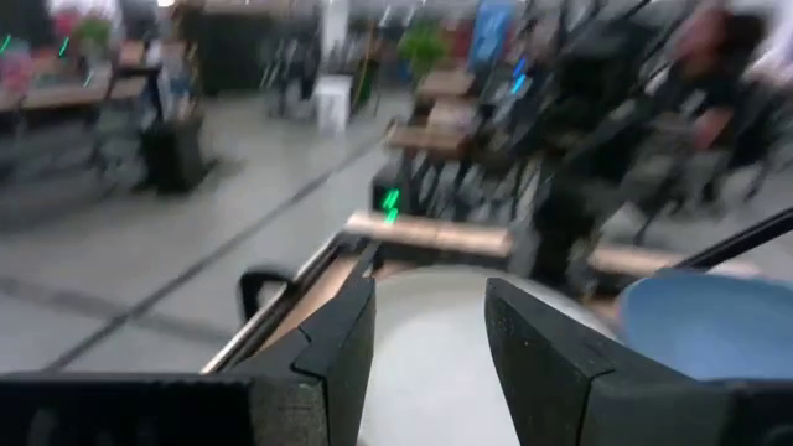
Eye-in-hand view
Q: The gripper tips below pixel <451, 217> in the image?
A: Yes
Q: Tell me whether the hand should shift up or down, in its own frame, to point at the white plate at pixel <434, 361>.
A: Down
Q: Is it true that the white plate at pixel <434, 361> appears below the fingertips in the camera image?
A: Yes
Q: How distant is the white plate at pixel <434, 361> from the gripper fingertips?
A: About 184mm
